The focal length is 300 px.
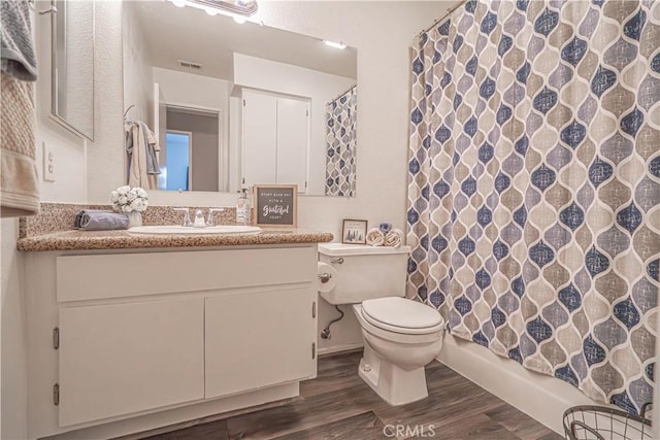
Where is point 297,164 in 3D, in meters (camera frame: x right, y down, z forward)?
(-0.20, -0.34, 1.86)

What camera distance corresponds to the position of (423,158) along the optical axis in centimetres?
203

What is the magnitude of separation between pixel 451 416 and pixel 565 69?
1.58 metres

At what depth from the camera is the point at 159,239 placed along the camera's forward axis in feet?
3.48

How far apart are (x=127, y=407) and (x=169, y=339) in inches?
10.3

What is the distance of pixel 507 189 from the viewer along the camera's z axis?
1.44 meters

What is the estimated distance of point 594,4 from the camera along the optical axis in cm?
112

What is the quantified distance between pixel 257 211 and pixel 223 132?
476 mm

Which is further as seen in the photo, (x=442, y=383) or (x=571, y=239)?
(x=442, y=383)

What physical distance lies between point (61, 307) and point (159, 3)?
59.1 inches

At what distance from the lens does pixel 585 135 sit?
1.16 metres

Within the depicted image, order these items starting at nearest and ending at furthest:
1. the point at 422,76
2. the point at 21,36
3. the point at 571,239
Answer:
1. the point at 21,36
2. the point at 571,239
3. the point at 422,76

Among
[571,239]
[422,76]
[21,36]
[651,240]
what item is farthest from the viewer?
[422,76]

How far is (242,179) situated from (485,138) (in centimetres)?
133

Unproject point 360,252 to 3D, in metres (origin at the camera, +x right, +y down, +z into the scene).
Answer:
(0.17, 0.19, 1.71)

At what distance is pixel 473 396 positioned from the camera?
155 centimetres

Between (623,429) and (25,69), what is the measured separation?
6.59 feet

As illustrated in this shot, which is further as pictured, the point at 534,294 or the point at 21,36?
the point at 534,294

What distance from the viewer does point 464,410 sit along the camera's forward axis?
1438mm

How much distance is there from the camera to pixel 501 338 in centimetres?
149

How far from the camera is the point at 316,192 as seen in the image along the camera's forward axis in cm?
190

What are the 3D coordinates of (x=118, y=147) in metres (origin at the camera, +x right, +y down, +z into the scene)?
(-1.05, -0.36, 1.50)

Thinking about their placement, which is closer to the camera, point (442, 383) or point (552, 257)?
point (552, 257)
